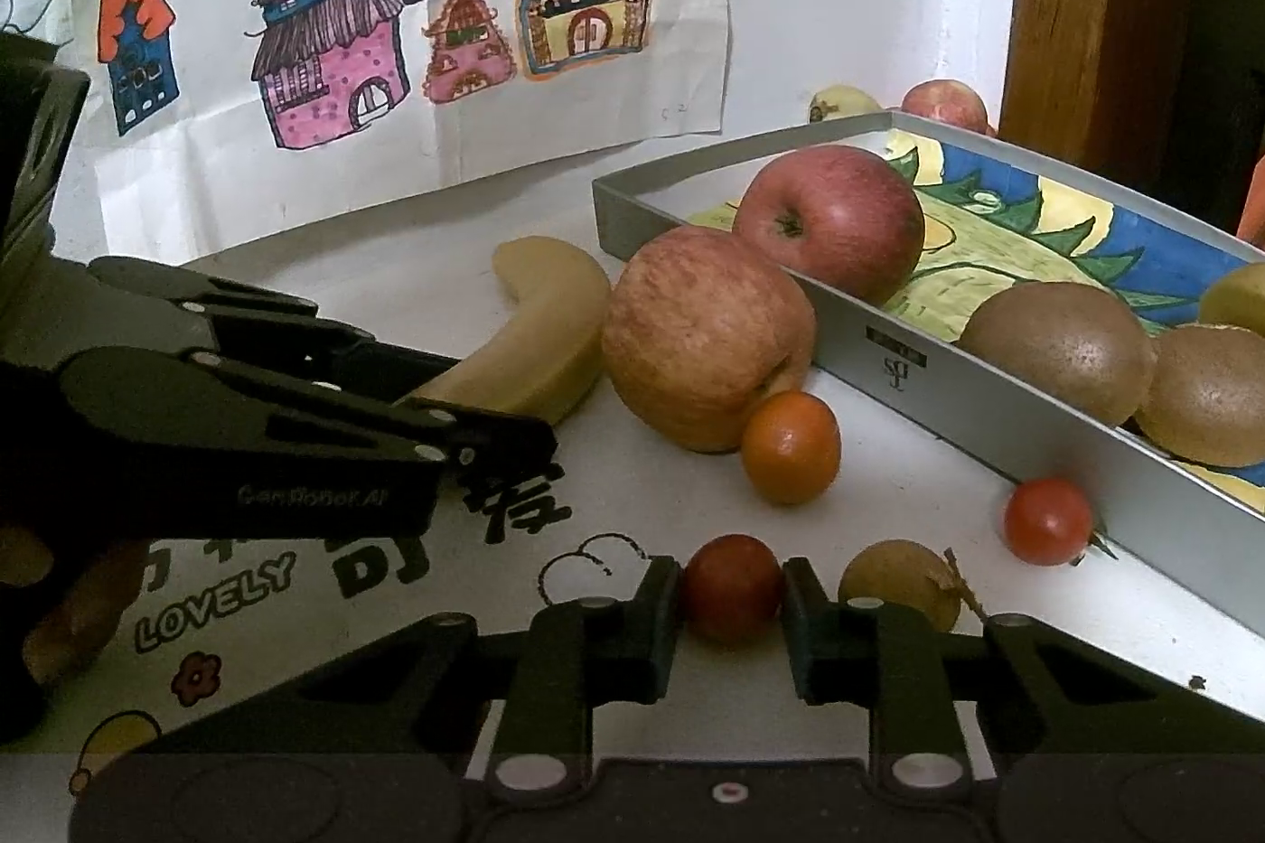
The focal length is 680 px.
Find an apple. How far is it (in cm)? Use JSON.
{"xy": [830, 210], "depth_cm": 22.5}
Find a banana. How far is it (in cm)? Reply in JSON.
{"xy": [539, 365], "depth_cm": 21.1}
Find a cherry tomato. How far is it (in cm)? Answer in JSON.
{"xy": [1046, 516], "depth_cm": 16.8}
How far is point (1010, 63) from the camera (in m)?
0.446
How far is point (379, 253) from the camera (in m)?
0.320
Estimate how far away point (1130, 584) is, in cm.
16.7
